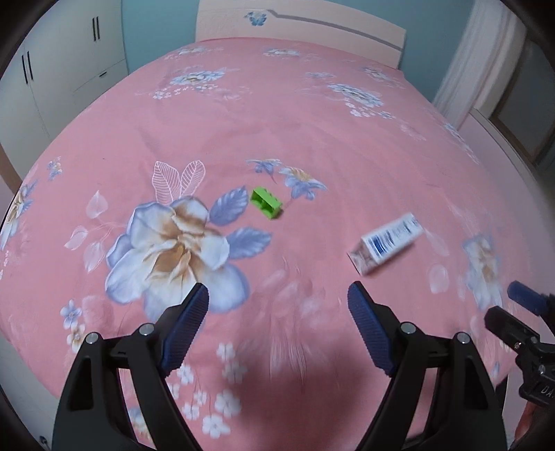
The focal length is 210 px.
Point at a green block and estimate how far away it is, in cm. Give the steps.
Location: (266, 202)
Endpoints: (253, 190), (278, 213)
Apparent size = √((278 - 253)² + (213 - 190)²) = 34 px
Real size ≈ 4.9 cm
Depth = focal length × real size / apparent size = 210 × 4.9 / 34 = 30.3 cm
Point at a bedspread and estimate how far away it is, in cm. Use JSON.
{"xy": [134, 209], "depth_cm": 27.6}
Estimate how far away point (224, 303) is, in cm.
22.1
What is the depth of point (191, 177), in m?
0.315
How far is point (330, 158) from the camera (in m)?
0.389
